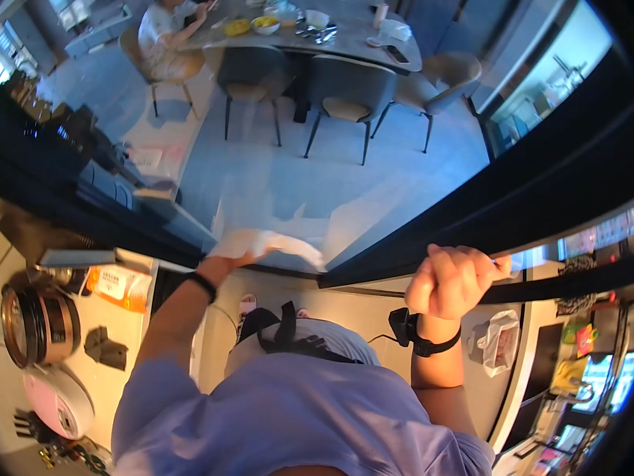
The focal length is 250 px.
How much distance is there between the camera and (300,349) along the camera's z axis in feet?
1.217

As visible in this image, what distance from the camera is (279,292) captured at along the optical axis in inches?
51.27

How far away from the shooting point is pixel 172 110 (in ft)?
4.777

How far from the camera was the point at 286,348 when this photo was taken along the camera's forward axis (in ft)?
1.224

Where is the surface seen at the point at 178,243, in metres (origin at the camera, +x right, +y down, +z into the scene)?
(-0.579, 0.025, 0.908)

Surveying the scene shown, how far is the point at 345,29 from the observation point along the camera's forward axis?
2.871ft

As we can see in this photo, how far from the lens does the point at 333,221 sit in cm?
138.4

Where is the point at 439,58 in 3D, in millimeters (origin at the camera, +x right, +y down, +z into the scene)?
(987, -1336, 1308)

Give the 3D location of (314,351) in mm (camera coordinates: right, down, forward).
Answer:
(-1, 186, 372)

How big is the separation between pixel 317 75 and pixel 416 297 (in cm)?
112.3

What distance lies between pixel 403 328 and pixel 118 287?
0.696m

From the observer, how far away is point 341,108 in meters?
1.123

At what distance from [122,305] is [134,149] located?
1.667 ft

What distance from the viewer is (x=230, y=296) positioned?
1214 millimetres

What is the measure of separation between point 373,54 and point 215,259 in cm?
109.1

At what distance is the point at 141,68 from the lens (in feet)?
3.340

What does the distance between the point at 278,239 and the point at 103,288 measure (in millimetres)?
554

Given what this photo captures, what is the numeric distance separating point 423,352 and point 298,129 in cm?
157.3
